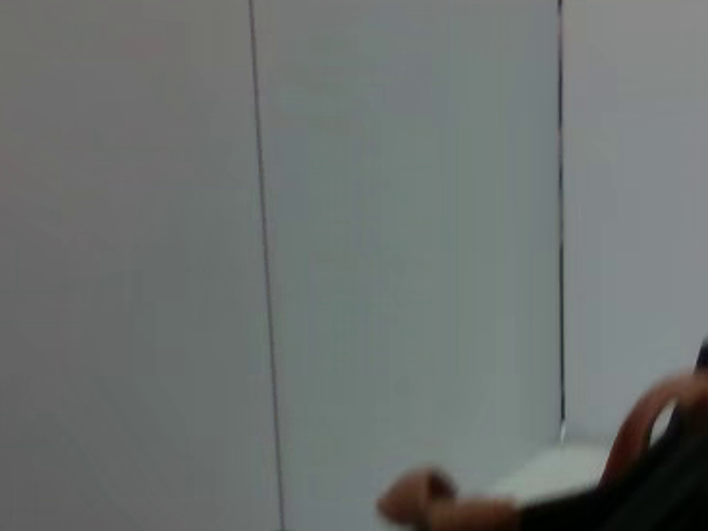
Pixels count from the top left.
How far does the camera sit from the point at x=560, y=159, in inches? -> 37.6 in.
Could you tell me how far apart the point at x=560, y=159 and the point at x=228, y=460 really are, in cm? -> 48.3 cm.
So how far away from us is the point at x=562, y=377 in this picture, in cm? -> 97.3 cm.
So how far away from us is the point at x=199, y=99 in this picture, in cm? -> 54.4 cm.
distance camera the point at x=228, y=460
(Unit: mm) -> 566 mm.
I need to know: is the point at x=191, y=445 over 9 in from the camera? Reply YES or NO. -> YES.
